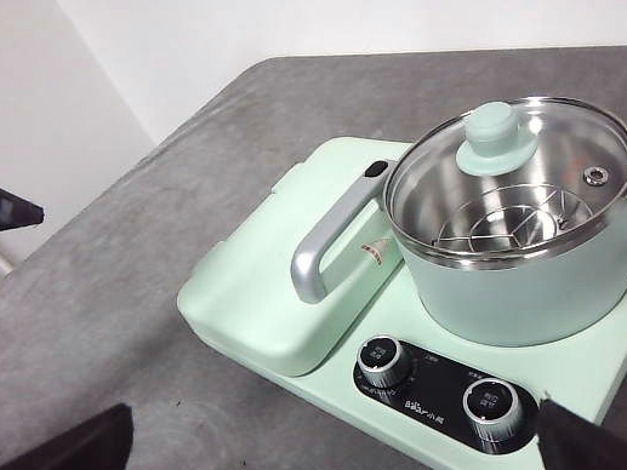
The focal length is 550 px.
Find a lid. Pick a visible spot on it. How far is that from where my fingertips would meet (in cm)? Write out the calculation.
Where the fingertips would meet: pixel (337, 420), depth ≈ 12.3 cm
Lid: pixel (516, 181), depth ≈ 34.8 cm
Forward = object depth - fingertip depth = 34.8 - 12.3 = 22.5 cm
Right of the fingertips ≈ 11.5 cm
Down from the fingertips ≈ -9.8 cm
Straight-line distance = √(forward² + right² + down²) = √(22.5² + 11.5² + (-9.8)²) = 27.1 cm
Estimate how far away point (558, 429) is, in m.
0.110
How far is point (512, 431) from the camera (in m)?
0.326
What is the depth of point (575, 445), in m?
0.103
